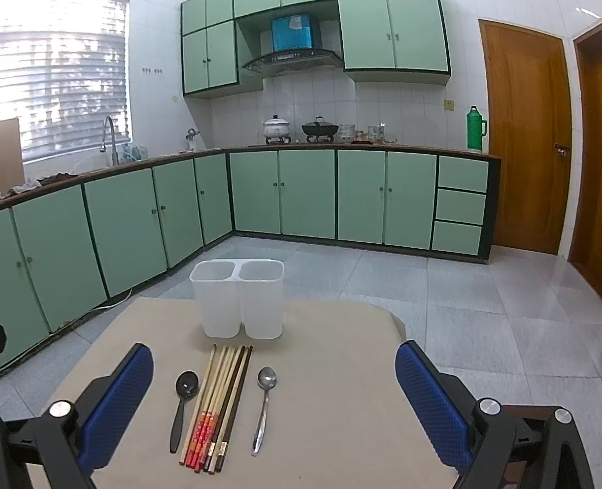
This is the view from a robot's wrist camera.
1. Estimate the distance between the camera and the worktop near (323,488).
The depth is 0.24 m.
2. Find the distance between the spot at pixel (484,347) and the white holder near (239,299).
My estimate is 1.19 m.
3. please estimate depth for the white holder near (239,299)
About 0.47 m from the camera.
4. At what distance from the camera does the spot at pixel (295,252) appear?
2.22 m, roughly.
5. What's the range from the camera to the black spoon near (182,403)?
Close to 0.34 m.
